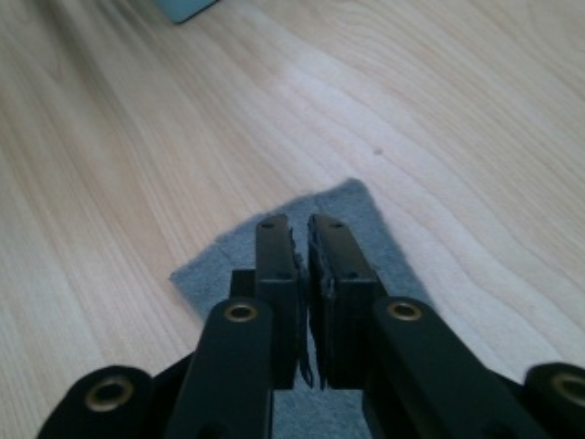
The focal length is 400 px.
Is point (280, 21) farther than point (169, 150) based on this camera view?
Yes

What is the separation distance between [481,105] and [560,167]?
4.5cm

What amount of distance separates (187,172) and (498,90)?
15.8 centimetres

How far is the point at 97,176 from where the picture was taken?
18.6 centimetres

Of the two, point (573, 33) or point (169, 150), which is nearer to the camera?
point (169, 150)

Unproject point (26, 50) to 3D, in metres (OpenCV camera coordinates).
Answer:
(-0.150, -0.095, 0.212)

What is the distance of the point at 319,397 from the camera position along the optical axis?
145 millimetres

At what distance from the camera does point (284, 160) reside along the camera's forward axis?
0.190 metres

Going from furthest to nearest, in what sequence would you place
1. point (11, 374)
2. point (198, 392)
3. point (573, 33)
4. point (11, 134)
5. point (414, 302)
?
point (573, 33) > point (11, 134) > point (11, 374) > point (414, 302) > point (198, 392)

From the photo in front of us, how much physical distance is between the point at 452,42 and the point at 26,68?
9.07 inches

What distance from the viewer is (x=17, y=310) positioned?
6.49 inches

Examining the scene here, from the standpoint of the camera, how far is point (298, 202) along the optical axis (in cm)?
18.2

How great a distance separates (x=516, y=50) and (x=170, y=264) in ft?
0.668

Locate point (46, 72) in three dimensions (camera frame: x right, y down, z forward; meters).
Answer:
(-0.134, -0.081, 0.207)

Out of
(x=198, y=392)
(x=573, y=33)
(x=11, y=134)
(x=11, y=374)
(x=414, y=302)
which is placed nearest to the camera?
(x=198, y=392)

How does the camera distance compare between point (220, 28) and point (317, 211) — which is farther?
point (220, 28)

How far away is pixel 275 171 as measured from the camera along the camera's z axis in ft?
0.616

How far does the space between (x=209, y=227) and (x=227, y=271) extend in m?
0.025

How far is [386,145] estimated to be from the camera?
0.193 m

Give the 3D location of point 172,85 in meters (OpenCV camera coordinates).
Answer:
(-0.063, -0.070, 0.204)

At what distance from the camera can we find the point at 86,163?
0.619ft

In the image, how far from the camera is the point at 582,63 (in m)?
0.209

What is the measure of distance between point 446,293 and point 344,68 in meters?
0.121
